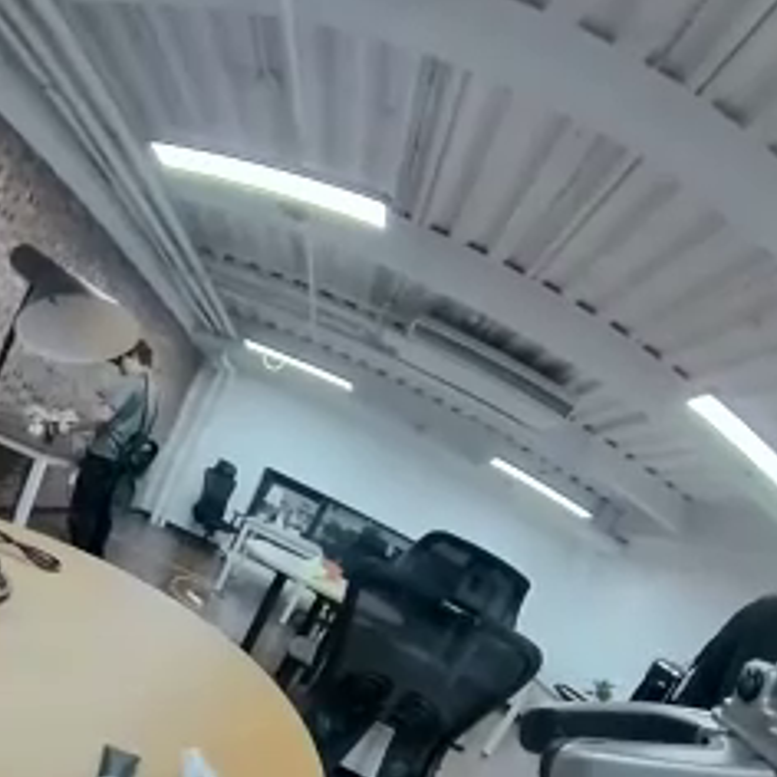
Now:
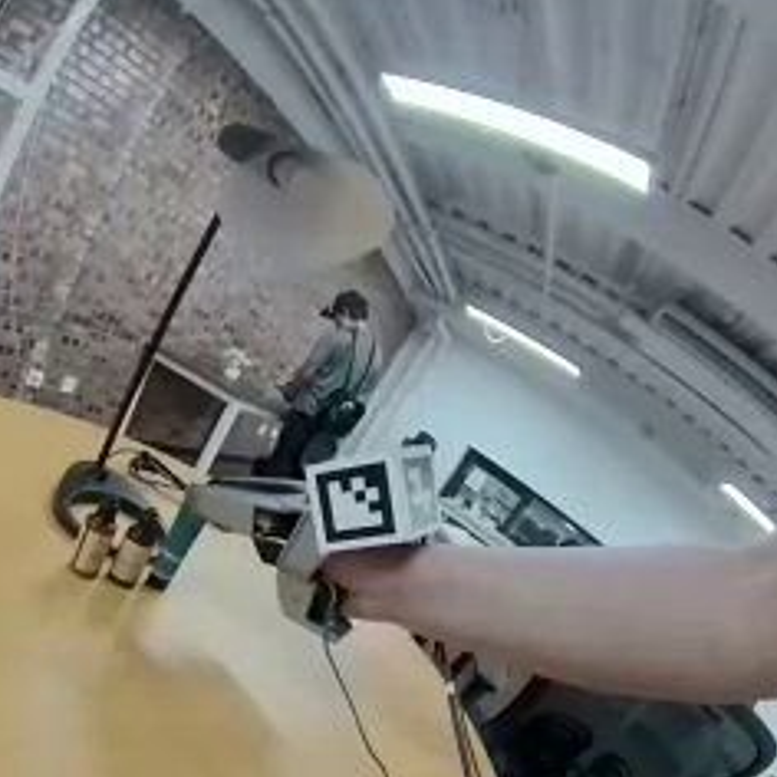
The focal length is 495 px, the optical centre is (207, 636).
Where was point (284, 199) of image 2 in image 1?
[63, 314]
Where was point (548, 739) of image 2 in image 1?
[357, 693]
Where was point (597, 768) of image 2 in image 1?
[402, 706]
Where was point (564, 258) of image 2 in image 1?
[326, 288]
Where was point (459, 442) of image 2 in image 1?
[255, 464]
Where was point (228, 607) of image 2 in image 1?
[74, 632]
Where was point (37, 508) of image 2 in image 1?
out of view
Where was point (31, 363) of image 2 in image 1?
out of view
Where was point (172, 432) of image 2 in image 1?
out of view
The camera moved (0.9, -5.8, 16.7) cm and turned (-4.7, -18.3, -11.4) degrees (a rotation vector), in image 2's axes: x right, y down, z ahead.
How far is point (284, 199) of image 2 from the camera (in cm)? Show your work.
Same point in image 1: (63, 314)
Lens distortion: too large to triangulate
Depth ≈ 35.0 cm
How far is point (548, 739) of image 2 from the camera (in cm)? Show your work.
Same point in image 1: (357, 693)
Lens distortion: too large to triangulate
Depth ≈ 98.2 cm
